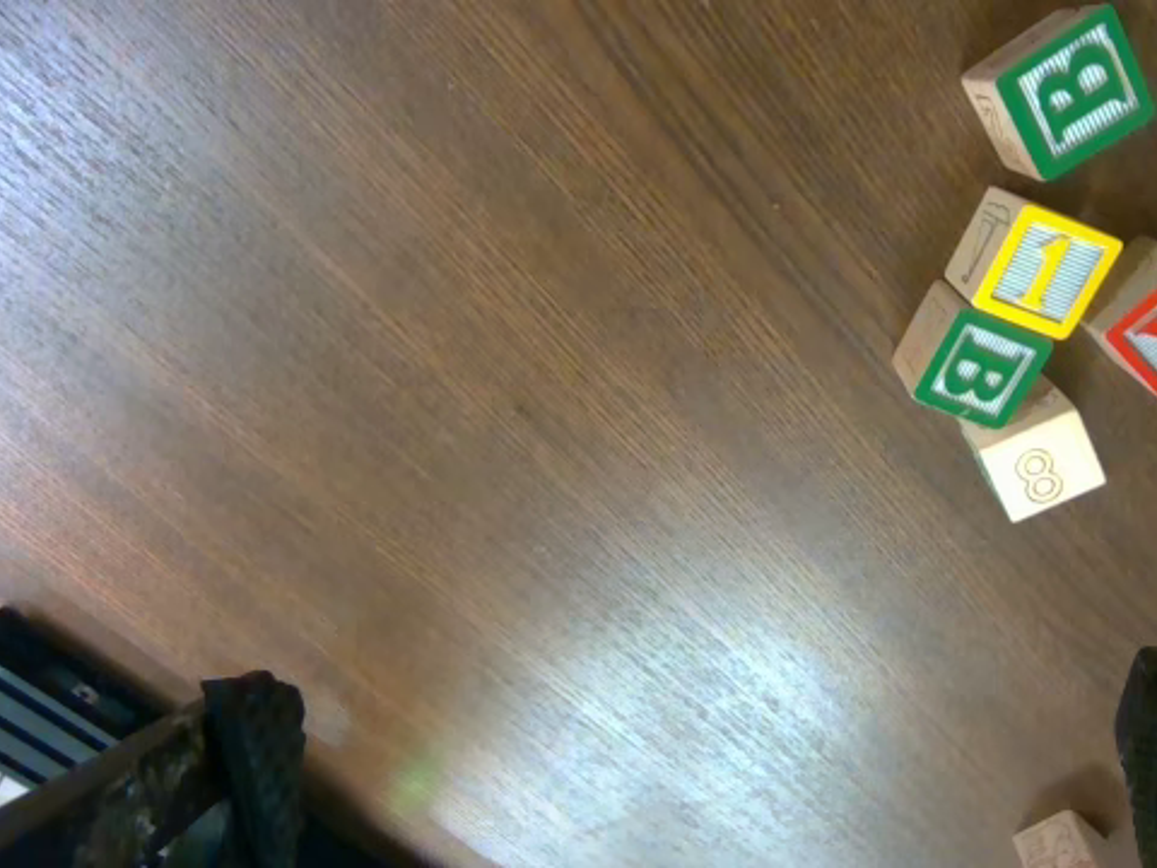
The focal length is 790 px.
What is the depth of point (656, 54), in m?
0.217
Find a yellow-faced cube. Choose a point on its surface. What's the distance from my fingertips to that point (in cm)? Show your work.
Where the fingertips would meet: pixel (678, 712), depth ≈ 9.5 cm
Yellow-faced cube: pixel (1030, 264), depth ≈ 20.8 cm
Ahead = object depth − fingertip depth = 20.8 − 9.5 = 11.3 cm
Right of the fingertips ≈ 9.3 cm
Down from the fingertips ≈ -7.9 cm
Distance = √(ahead² + right² + down²) = √(11.3² + 9.3² + (-7.9)²) = 16.6 cm
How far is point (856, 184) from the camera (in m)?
0.230
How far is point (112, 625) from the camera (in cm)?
32.0
